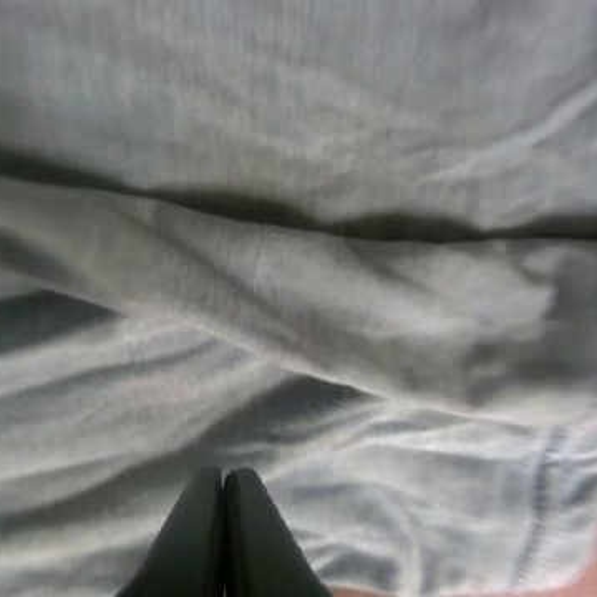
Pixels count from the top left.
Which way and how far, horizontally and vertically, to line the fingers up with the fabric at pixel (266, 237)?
Right 0.4 inches, up 1.3 inches

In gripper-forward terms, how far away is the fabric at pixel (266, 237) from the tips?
1.6 inches

